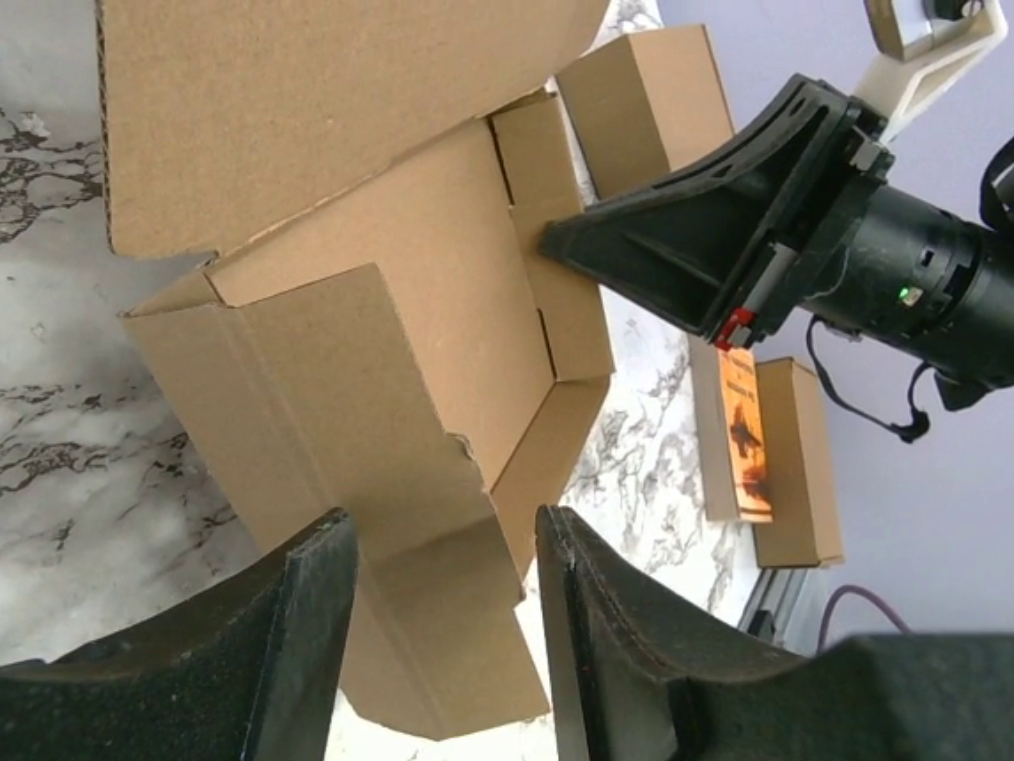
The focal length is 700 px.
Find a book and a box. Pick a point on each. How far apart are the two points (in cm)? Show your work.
Book: at (727, 403), depth ~ 53.9 cm
Box: at (802, 536), depth ~ 58.5 cm
Offset in the image plane ~ 13.6 cm
Depth offset = 58.5 - 53.9 = 4.6 cm
Straight-line distance = sqrt(offset in the image plane**2 + depth offset**2) = sqrt(13.6**2 + 4.6**2) = 14.4 cm
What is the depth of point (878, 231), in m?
0.262
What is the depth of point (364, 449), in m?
0.142
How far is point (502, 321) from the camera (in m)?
0.298
